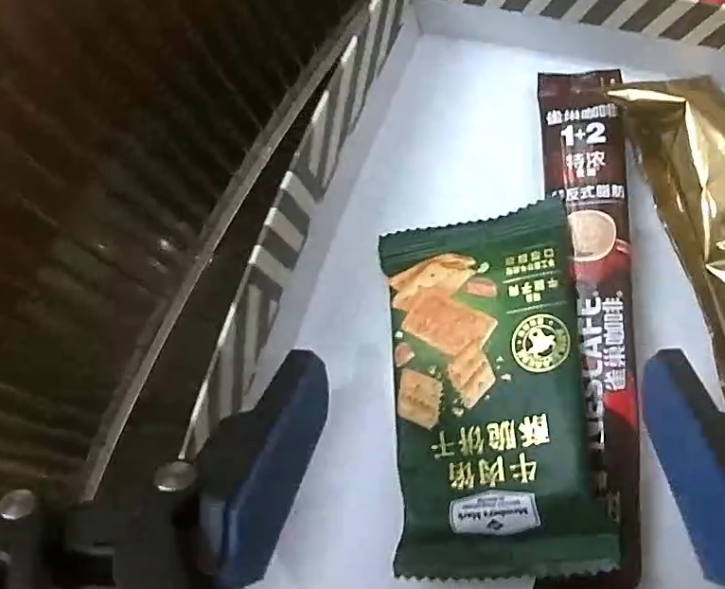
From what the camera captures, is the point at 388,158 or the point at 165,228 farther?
the point at 165,228

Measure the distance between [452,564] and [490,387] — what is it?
4.5 centimetres

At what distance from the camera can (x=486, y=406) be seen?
13.5 centimetres

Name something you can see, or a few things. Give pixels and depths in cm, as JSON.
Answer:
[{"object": "striped box", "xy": [681, 20], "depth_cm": 13.3}, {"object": "green biscuit pack", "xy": [483, 390], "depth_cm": 13.6}]

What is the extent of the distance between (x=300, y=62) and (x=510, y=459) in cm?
41.8

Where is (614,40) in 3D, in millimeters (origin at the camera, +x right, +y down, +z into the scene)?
(75, -76, 151)

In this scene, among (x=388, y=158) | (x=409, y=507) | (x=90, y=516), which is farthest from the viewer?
(x=388, y=158)

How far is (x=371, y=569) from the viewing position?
0.144 m

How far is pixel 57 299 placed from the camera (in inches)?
13.84

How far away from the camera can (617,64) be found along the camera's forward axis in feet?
0.521

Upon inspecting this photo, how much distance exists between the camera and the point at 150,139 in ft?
1.202

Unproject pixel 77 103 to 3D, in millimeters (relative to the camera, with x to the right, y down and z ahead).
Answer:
(-174, -103, 302)

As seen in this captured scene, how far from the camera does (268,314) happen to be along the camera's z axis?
0.150m

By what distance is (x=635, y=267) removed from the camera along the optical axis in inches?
5.69

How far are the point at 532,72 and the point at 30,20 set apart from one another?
25.9 centimetres

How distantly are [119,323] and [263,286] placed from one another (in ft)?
1.041

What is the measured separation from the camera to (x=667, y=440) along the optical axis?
0.297 ft

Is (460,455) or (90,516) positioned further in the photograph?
(460,455)
